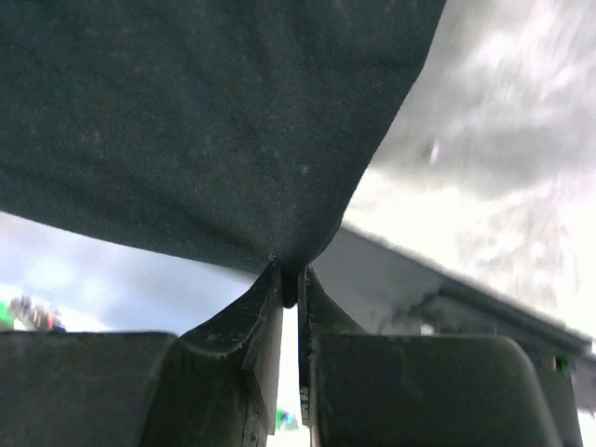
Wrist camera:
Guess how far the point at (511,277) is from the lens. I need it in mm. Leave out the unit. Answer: 230
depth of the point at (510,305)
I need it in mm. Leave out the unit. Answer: 252
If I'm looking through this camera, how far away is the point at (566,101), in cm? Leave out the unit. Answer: 14.1
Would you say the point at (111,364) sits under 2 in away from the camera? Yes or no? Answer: yes
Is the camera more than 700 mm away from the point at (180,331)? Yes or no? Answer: no
